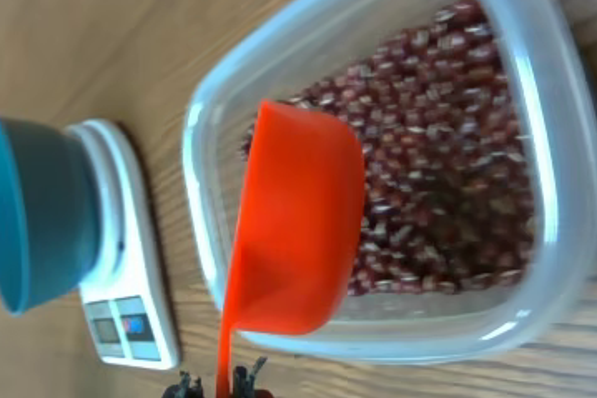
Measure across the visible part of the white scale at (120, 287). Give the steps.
Real size ~ 21.4 cm
Edges: (88, 120), (138, 366)
Size in the image = sqrt((138 - 88)**2 + (366 - 120)**2) = 251 px
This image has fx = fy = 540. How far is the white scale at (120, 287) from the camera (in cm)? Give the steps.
Distance = focal length * real size / size in the image = 540 * 21.4 / 251 = 46.0 cm
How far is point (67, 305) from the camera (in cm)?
65.8
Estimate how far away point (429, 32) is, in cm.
17.6
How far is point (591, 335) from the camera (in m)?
0.18
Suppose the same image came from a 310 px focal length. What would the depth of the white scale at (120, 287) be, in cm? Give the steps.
Distance = focal length * real size / size in the image = 310 * 21.4 / 251 = 26.4 cm
